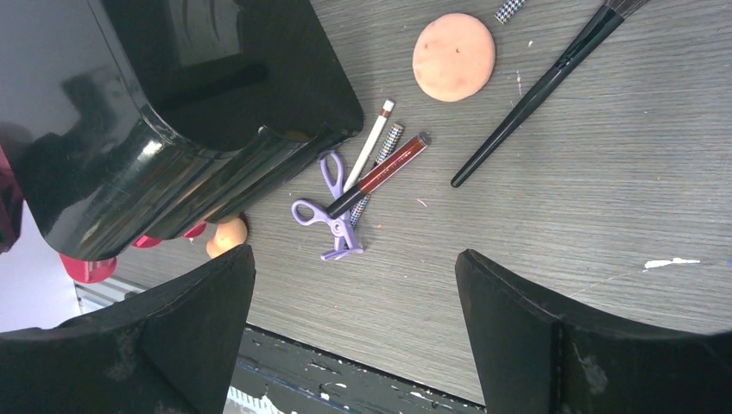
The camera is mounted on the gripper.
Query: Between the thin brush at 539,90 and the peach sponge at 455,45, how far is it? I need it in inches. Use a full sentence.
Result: Taking depth into account, the peach sponge at 455,45 and the thin brush at 539,90 are 2.5in apart.
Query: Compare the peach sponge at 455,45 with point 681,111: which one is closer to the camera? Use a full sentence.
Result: Of the peach sponge at 455,45 and point 681,111, nearest the camera position is point 681,111.
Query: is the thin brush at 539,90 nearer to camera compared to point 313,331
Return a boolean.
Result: True
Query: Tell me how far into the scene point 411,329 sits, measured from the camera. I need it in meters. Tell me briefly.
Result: Along the camera's viewing axis, point 411,329 is 0.343m out.
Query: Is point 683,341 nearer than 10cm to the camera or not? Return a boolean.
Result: True
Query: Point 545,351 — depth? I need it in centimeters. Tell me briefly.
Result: Point 545,351 sits 7.8cm from the camera.
